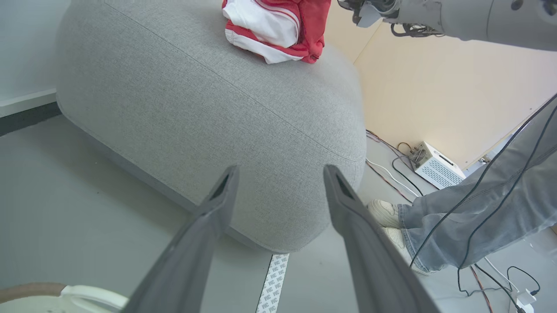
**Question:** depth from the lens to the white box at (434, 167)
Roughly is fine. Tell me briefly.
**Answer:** 124 centimeters or so.

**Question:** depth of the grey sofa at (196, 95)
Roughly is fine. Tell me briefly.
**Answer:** 30 centimeters or so.

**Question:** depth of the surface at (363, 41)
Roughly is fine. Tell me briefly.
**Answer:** 113 centimeters or so.

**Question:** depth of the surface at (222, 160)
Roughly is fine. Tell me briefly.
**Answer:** 32 centimeters or so.

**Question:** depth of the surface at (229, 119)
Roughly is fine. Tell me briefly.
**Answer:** 30 centimeters or so.

